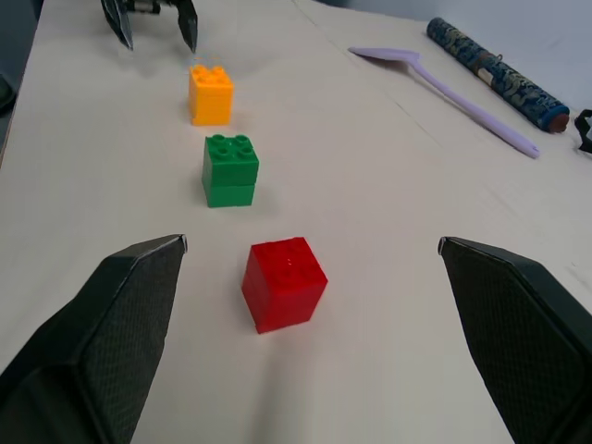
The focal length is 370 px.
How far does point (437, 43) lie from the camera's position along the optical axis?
0.752m

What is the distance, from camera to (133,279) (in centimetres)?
6.9

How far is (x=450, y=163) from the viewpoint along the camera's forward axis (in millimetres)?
383

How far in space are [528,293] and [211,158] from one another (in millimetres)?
197

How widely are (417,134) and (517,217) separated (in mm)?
138

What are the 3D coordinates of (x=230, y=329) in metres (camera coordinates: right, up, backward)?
(-0.033, -0.057, -0.189)

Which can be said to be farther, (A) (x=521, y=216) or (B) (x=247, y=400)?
(A) (x=521, y=216)

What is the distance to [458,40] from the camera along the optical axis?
0.705 m

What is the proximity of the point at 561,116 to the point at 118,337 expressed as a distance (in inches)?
25.47

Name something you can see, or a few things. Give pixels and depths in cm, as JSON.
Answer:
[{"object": "green cube", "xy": [229, 168], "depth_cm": 23.3}, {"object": "red cube", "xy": [284, 282], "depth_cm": 17.5}]

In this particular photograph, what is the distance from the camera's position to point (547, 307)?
62mm

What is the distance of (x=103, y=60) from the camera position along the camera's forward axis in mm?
352

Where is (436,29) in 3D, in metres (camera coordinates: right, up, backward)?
(0.295, 0.399, -0.759)

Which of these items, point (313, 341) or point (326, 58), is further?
point (326, 58)

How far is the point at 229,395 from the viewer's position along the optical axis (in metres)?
0.165

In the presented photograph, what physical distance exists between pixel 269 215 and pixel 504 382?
0.199m

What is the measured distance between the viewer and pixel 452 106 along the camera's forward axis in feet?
1.654

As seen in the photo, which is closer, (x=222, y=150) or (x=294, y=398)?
(x=294, y=398)
